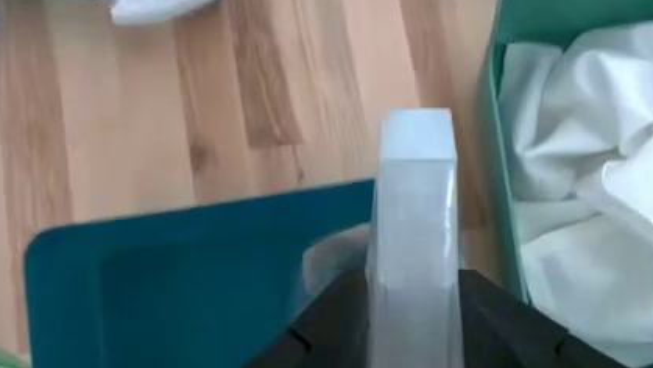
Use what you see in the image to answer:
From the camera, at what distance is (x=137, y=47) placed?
0.40 m

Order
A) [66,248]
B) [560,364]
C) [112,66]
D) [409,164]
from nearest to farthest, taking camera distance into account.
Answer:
[560,364], [409,164], [66,248], [112,66]

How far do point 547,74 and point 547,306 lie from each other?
156 mm

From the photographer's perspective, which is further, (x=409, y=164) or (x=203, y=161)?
(x=203, y=161)

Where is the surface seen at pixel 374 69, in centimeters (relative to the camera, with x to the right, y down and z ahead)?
(3.8, -8.7, 38.8)

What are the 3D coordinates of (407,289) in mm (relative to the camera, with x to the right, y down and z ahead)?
(15, 19, 91)

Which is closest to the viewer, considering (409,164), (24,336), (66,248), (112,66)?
(409,164)

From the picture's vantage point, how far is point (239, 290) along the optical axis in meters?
0.36

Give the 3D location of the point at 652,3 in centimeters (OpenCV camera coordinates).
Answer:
(21.9, -12.1, 32.7)

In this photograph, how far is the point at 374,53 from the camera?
390mm

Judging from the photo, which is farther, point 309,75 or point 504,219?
point 309,75

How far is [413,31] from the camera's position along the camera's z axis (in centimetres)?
39.2

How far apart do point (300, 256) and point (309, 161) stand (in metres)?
0.07

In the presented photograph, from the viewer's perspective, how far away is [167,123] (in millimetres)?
385

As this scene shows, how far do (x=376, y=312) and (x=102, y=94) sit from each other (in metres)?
0.36

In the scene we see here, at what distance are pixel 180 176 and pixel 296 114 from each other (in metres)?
0.10

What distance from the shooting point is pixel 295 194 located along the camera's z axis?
0.31 metres

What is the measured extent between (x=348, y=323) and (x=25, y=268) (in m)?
0.28

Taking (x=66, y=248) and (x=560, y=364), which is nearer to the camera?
(x=560, y=364)

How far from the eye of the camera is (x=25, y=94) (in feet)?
1.29

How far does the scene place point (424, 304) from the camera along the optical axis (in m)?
0.09

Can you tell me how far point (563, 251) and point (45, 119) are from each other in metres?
0.38

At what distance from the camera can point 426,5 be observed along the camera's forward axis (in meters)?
0.40
